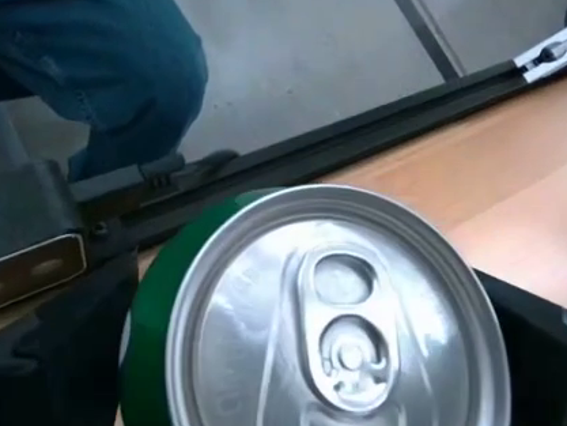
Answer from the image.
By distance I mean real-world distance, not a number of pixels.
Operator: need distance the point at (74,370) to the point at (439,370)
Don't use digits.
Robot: six centimetres
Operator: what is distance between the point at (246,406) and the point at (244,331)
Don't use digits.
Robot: one centimetre
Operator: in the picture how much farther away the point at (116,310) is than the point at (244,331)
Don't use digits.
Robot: two centimetres
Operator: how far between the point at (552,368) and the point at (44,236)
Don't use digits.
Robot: twelve centimetres
